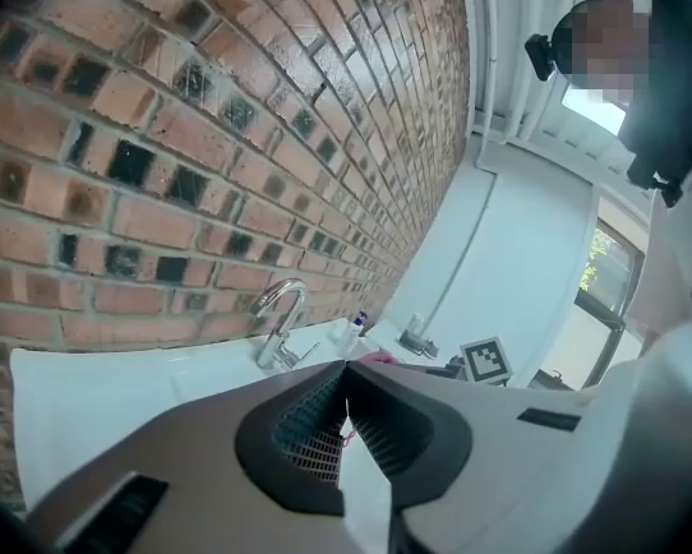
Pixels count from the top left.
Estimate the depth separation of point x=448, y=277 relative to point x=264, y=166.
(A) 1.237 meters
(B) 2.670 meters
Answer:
A
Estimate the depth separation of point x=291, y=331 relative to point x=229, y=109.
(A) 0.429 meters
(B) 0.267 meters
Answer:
A
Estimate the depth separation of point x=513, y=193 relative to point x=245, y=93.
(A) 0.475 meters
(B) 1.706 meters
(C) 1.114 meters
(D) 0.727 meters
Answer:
C
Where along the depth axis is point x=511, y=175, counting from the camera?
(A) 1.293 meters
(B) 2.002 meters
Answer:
A
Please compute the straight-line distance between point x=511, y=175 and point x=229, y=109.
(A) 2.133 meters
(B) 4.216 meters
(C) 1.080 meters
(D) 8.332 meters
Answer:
A
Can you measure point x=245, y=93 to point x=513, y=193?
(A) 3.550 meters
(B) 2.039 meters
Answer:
B
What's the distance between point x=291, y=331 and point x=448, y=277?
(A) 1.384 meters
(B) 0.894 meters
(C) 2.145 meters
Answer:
A
